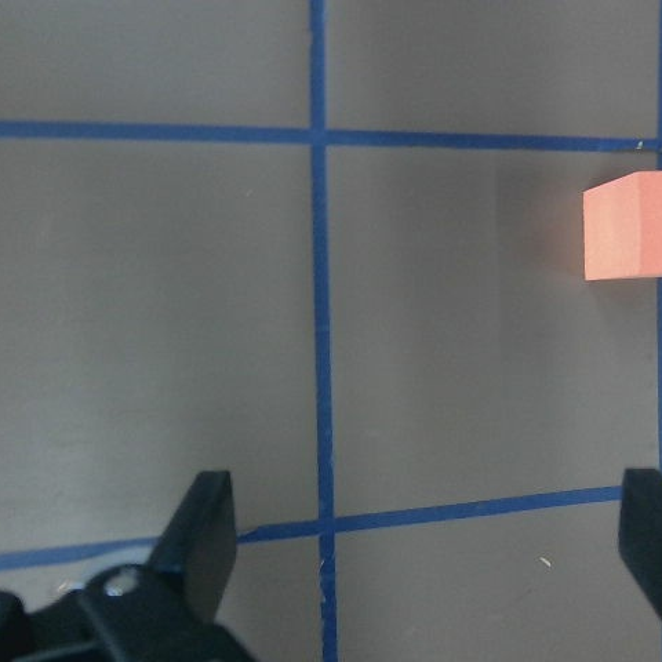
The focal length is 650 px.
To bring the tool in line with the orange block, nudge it right.
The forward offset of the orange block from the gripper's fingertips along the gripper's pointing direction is 24 centimetres.
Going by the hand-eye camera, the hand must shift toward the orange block up.
